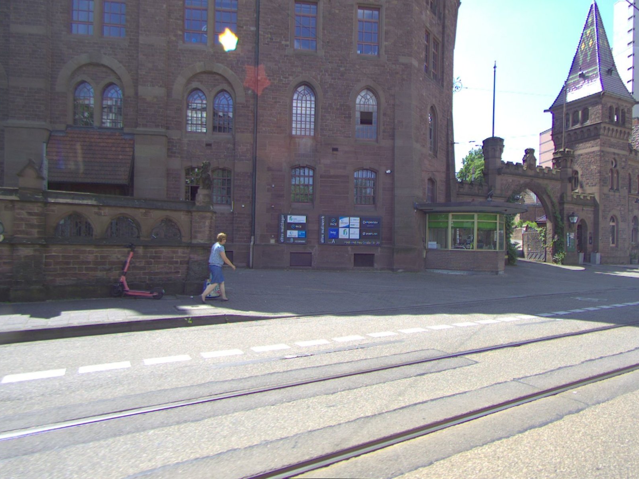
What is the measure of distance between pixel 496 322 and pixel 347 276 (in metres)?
7.75

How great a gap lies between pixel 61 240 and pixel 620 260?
31.9 m

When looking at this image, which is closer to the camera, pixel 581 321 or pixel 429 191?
pixel 581 321

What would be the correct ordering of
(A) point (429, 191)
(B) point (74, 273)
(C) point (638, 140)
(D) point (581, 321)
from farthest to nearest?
(C) point (638, 140) > (A) point (429, 191) > (B) point (74, 273) > (D) point (581, 321)

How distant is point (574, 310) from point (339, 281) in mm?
7127

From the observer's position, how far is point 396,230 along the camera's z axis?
1842cm

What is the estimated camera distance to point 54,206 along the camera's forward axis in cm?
858

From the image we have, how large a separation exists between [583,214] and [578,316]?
2404cm

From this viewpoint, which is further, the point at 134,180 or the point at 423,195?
the point at 423,195

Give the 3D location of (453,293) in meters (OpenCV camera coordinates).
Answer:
(4.09, 1.59, 11.96)

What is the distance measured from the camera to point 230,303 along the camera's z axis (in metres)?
8.77

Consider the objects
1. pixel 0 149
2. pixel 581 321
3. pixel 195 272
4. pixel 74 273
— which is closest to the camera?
pixel 581 321

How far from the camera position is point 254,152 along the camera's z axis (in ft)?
59.7

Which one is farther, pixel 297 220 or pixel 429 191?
pixel 429 191

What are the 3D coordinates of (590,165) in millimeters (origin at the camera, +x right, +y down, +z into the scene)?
(19278, -5044, 27744)

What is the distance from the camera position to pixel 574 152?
29388 mm

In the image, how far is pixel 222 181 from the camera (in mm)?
18619

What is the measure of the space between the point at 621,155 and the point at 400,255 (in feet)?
75.0

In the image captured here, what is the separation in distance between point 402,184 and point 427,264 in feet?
13.0

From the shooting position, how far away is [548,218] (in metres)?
26.7

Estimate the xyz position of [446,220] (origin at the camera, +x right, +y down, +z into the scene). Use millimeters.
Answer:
(5980, -874, 18388)

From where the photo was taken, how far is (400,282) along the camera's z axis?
14.3 meters

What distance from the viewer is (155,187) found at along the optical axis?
17.6 metres
